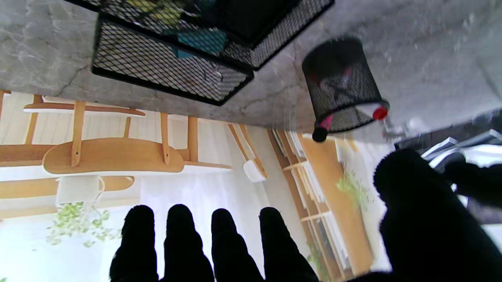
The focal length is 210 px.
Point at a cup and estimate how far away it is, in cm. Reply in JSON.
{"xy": [341, 92], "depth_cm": 26.4}
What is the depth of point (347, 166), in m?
0.642
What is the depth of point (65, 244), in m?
0.231
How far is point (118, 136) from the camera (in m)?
0.328
